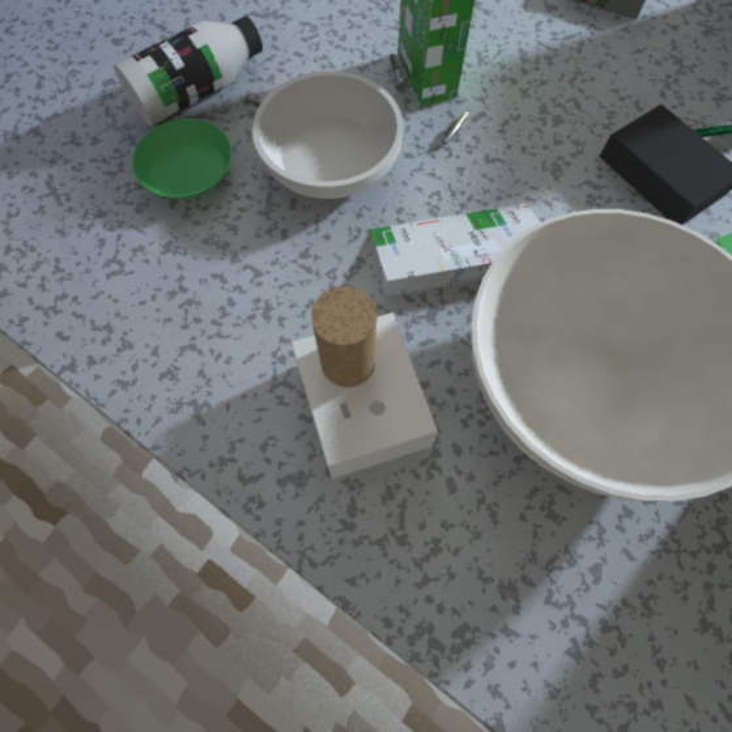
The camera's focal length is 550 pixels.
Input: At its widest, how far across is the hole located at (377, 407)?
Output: 0.010 meters
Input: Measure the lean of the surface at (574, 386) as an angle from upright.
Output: 90 degrees
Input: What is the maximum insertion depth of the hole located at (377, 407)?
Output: 0.004 meters
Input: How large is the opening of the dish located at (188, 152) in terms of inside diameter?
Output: 0.079 meters
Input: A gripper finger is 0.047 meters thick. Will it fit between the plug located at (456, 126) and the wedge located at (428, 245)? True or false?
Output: True
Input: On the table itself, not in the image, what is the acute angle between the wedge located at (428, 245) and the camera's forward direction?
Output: 79 degrees
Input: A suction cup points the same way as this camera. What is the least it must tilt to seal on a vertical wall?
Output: 68 degrees
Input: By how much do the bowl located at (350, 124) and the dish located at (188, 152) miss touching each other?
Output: 0.023 meters
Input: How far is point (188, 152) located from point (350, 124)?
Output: 0.140 meters
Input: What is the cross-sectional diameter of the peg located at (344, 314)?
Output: 0.035 meters
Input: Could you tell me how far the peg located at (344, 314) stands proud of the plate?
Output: 0.066 meters
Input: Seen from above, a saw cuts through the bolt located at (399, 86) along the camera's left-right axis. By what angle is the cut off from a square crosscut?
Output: 11 degrees
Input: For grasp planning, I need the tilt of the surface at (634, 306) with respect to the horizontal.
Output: 48 degrees
